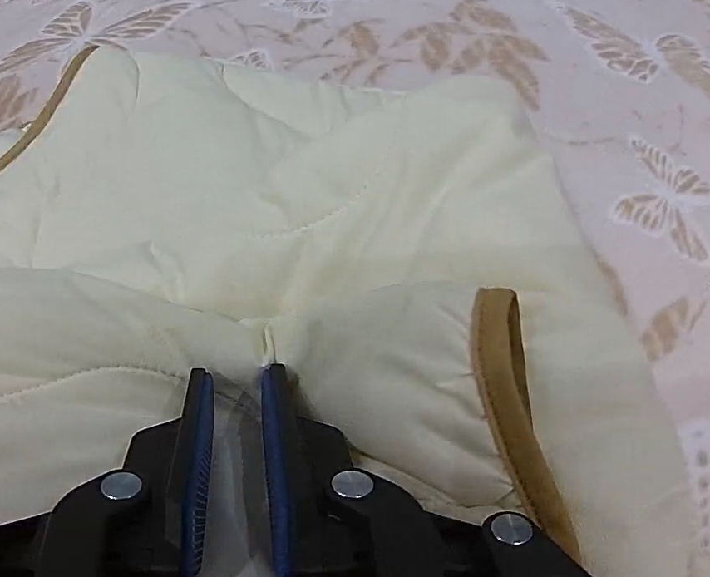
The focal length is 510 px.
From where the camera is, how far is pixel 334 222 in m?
0.146

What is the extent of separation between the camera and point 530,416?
0.111m

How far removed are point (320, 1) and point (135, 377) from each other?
28.1 centimetres

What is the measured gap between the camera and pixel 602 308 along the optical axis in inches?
5.20

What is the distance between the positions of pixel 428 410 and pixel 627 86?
233 mm

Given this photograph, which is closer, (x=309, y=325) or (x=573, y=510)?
(x=573, y=510)

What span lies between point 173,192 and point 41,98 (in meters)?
0.174

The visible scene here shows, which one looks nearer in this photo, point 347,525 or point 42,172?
point 347,525

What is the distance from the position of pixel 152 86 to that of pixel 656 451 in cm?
20.8

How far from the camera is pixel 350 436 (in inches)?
4.58

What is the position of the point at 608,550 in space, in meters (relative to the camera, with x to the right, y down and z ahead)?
(0.060, 0.058, 0.096)

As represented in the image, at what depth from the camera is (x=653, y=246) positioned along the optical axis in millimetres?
176

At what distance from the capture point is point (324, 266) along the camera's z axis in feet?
0.462

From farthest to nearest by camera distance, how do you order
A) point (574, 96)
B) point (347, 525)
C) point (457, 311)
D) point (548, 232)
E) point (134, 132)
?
point (574, 96) → point (134, 132) → point (548, 232) → point (457, 311) → point (347, 525)

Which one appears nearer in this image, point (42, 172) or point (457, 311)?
point (457, 311)

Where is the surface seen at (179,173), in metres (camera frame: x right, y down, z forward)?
(-0.056, -0.038, 0.158)

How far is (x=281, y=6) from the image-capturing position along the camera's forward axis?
0.301 meters

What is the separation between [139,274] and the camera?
13.8 cm

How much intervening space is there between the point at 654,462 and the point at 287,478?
9.2cm

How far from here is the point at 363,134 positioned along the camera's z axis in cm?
16.1

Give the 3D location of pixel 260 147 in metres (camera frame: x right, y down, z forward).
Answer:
(-0.030, -0.046, 0.163)

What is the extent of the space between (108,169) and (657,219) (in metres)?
0.211

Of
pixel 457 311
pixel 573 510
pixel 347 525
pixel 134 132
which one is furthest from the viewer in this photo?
pixel 134 132
